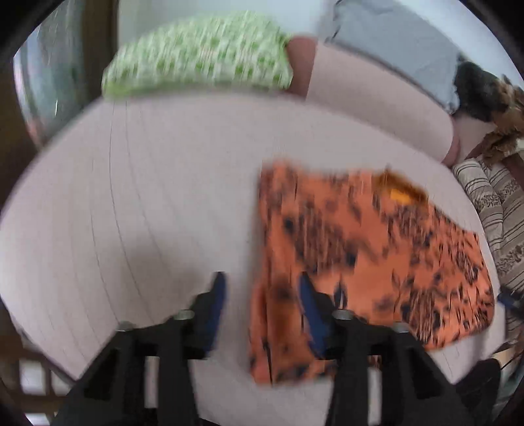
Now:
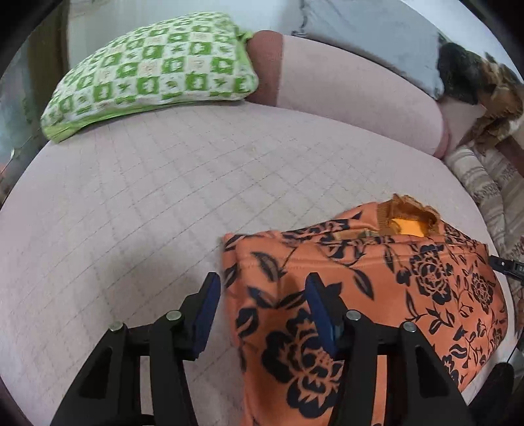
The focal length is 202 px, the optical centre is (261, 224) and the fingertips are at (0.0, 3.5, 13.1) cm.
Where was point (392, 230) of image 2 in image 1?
[383, 194]
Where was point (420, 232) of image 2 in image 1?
[408, 201]
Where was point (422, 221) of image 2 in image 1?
[413, 197]
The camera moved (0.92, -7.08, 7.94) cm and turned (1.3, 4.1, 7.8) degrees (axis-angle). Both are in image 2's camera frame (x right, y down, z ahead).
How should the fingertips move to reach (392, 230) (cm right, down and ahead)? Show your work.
In image 1: (383, 194)
Lens distortion: too large to triangulate
Depth ~ 20.7 cm
Right of the camera ~ 15.9 cm
Down from the camera ~ 0.7 cm
Offset = (right, down, depth) - fingertips = (15.9, 0.7, 20.7) - (0.0, 3.5, 13.1) = (15.9, -2.8, 7.6) cm
Between the fingers? no
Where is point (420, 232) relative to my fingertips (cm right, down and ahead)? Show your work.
In image 1: (408, 201)
Lens distortion: too large to triangulate
Depth ~ 22.3 cm
Right of the camera ~ 22.8 cm
Down from the camera ~ 1.2 cm
Offset = (right, down, depth) - fingertips = (22.8, 1.2, 22.3) - (0.0, 3.5, 13.1) = (22.8, -2.3, 9.2) cm
Between the fingers? no
